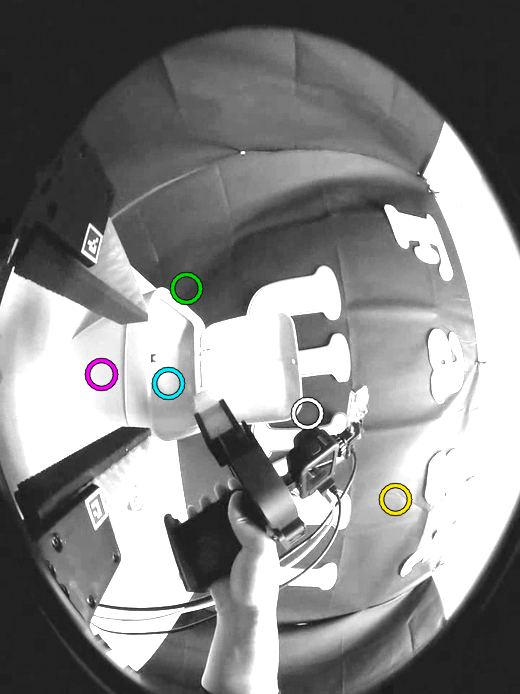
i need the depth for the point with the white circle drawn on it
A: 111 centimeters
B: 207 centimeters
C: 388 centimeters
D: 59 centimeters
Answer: D: 59 centimeters
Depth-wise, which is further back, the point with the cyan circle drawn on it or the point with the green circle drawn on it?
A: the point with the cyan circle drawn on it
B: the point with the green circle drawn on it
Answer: B: the point with the green circle drawn on it
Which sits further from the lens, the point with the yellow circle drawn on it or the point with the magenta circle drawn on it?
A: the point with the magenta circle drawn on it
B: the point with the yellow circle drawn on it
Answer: B: the point with the yellow circle drawn on it
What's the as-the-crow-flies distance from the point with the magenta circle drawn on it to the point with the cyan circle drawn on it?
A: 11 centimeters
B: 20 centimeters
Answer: B: 20 centimeters
